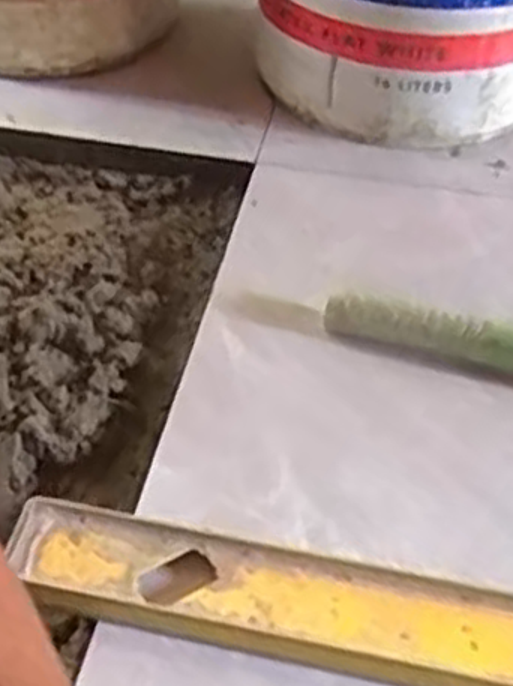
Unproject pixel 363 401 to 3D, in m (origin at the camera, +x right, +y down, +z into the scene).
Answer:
(0.067, 0.036, 0.646)

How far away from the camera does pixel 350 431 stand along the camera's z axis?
0.62m

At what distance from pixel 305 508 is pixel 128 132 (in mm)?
444

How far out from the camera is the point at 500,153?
857 mm

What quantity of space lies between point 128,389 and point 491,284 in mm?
297

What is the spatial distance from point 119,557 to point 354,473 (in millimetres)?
151

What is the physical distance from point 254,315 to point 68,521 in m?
0.21

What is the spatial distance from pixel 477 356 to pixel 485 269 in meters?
0.14

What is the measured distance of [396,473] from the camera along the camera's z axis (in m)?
0.60

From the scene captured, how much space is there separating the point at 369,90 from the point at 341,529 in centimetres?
41.9

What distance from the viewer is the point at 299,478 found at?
23.44 inches

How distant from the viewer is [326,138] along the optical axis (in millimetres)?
895

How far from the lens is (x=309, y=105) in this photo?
89.7 cm

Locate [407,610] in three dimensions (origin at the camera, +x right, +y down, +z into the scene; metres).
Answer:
(0.074, 0.131, 0.514)

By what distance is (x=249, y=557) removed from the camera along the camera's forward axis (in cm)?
53.0

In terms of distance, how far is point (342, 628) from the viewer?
511 mm

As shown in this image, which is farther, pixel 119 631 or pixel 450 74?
pixel 450 74

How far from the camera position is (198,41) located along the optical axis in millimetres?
960

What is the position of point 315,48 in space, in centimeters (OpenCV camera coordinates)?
(4.9, -24.6, 83.7)
